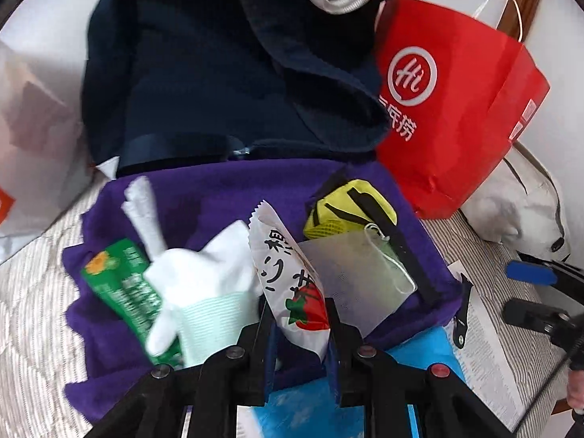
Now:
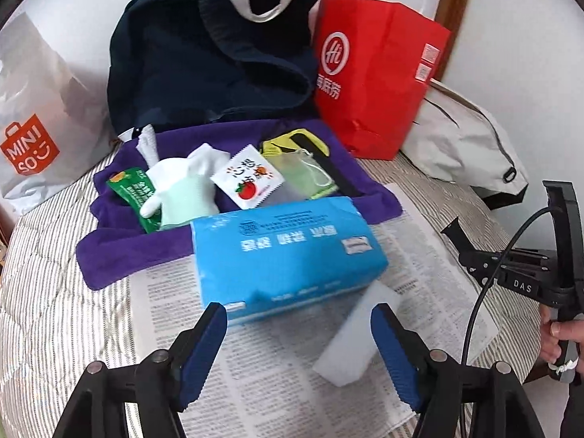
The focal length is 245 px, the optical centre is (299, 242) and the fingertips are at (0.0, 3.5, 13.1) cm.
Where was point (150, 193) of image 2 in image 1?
[153, 299]
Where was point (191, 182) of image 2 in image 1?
[225, 303]
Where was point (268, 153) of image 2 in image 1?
[328, 229]
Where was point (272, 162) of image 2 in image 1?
[337, 247]
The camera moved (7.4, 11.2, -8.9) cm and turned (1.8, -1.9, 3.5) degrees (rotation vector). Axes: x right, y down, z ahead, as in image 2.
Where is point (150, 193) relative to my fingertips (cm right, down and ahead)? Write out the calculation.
Same point in image 1: (153, 299)
Lens distortion: too large to triangulate
Depth by eye ≈ 25.0 cm
Right of the camera ≈ -17.8 cm
Down from the camera ≈ -5.9 cm
Offset = (right, down, depth) - fingertips = (-17.8, -5.9, 25.0) - (0.0, 3.5, 13.1) = (-17.8, -9.4, 11.9) cm
Between the fingers? no
